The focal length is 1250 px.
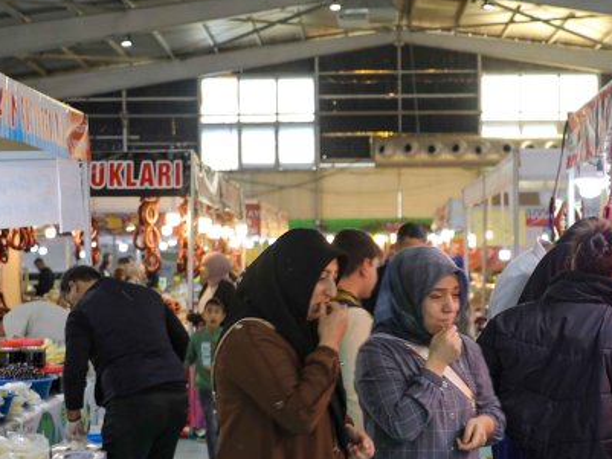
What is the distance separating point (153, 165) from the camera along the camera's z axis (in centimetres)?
1321

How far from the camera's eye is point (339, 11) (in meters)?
17.3

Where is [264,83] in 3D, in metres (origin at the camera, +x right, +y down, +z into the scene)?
(-0.90, -3.18, 27.72)

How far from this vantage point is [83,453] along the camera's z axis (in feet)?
19.8

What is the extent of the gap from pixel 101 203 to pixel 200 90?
1368cm

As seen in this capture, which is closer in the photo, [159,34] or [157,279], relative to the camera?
[157,279]

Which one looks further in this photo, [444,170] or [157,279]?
[444,170]

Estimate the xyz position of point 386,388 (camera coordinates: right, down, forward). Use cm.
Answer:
(24, 47, 365)

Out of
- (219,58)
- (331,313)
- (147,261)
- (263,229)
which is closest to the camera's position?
(331,313)

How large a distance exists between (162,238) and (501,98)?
1304cm

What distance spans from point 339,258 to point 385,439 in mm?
564

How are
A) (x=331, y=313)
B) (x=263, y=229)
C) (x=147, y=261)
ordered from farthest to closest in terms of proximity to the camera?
(x=263, y=229) > (x=147, y=261) > (x=331, y=313)

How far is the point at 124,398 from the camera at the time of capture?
21.0ft

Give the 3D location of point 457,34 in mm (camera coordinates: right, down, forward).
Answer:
(3179, -4076, 26648)

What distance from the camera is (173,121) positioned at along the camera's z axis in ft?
89.6

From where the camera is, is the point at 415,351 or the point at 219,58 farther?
the point at 219,58

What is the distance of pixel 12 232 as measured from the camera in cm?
1433

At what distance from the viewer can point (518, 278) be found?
5.92 metres

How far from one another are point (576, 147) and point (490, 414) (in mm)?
4582

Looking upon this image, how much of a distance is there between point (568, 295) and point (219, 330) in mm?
5461

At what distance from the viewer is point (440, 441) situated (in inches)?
144

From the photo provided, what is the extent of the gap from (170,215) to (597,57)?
11356 mm

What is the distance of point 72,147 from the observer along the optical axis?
7.70 meters
